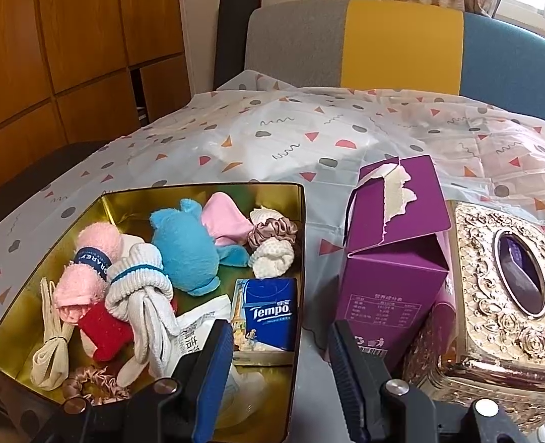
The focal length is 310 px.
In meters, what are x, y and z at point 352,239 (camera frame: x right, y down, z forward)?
(0.044, 0.009, 0.166)

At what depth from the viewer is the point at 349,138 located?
1.846 feet

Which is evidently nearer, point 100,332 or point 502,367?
point 502,367

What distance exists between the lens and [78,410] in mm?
58

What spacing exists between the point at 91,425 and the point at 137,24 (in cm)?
147.6

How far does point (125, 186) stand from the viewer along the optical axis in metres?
0.50

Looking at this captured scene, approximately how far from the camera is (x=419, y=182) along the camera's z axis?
179 millimetres

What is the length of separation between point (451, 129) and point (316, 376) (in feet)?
2.24

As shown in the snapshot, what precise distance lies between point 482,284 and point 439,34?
919 mm

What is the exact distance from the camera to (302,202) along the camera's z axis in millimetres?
318

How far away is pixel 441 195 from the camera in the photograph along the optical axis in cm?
15.9

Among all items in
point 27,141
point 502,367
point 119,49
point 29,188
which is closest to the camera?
point 502,367

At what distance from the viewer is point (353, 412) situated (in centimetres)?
7.1

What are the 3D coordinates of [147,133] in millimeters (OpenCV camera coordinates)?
(-337, -242, 764)

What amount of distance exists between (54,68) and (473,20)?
1388 millimetres

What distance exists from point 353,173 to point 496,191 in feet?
0.90

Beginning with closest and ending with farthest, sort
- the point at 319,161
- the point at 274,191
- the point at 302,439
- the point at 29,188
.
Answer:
1. the point at 302,439
2. the point at 274,191
3. the point at 319,161
4. the point at 29,188

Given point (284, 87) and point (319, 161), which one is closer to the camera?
point (319, 161)

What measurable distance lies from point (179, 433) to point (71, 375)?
220 mm

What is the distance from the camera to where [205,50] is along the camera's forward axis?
1350mm

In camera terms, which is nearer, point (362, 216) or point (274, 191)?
point (362, 216)

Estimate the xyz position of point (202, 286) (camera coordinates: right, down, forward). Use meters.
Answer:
(-0.063, 0.057, 0.268)

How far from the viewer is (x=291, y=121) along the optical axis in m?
0.60
